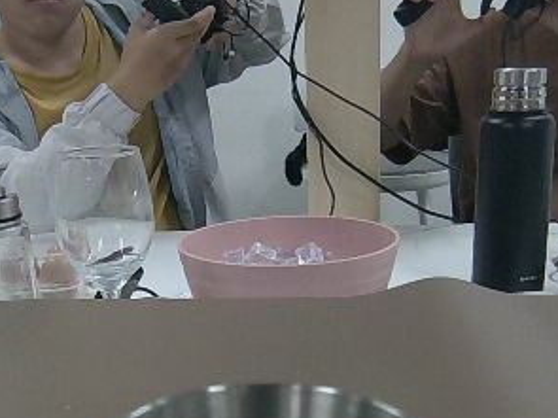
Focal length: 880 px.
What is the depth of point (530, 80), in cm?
82.3
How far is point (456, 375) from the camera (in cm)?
44.8
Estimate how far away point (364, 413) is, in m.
0.144
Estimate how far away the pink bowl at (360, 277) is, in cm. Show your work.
Physical span ~ 17.9 cm
Edge pixels: (180, 258), (396, 254)
Span in pixels = sqrt((396 - 180)**2 + (258 - 254)**2) = 216 px
Depth = focal length * physical span / span in pixels = 880 * 17.9 / 216 = 72.9 cm
